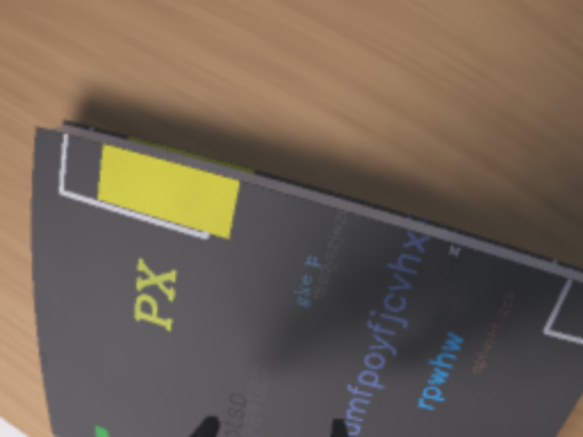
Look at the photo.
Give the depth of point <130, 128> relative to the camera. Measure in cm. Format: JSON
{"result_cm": 17.0}
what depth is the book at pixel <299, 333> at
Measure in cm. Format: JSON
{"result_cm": 16.1}
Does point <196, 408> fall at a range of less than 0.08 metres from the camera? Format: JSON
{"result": false}
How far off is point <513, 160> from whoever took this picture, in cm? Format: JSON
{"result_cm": 14.6}
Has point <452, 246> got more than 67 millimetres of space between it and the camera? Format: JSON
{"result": true}
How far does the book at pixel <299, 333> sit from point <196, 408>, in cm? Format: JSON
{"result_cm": 5.9}
